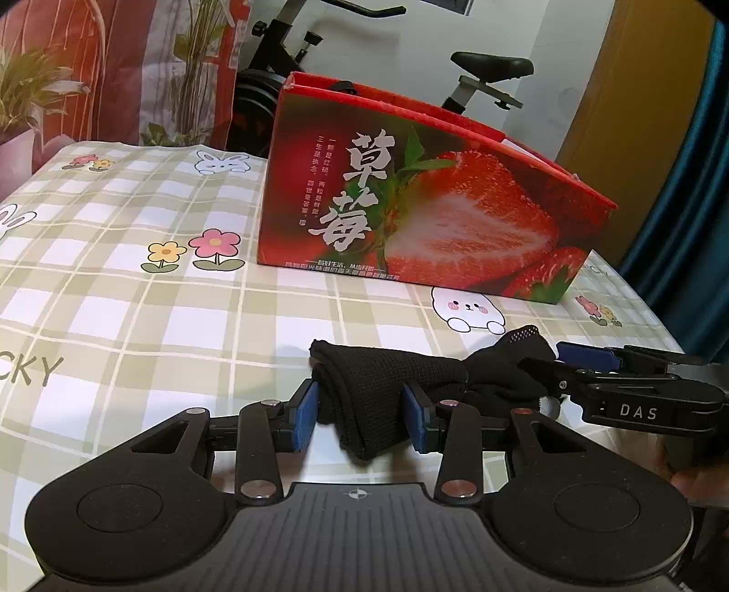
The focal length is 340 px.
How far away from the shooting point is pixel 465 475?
65 mm

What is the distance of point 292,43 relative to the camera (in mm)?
796

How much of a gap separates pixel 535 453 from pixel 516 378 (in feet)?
0.414

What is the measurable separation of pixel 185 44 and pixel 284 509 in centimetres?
82.0

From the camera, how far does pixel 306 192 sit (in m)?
0.209

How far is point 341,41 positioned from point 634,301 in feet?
4.013

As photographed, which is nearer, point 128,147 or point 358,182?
point 358,182

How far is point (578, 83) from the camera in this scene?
647 millimetres

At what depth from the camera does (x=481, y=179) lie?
0.711ft

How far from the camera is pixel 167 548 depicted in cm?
3.9

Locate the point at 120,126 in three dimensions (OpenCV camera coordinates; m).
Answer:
(-0.439, -0.335, 0.442)

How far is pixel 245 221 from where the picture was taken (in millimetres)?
281

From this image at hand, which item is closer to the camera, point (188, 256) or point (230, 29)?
point (188, 256)

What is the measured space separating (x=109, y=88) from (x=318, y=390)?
0.614m

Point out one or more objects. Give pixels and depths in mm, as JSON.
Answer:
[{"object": "socks", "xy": [365, 392], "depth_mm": 146}]

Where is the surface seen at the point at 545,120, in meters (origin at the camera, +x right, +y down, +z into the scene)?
(0.576, -0.582, 0.819)

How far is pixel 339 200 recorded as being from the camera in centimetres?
21.5
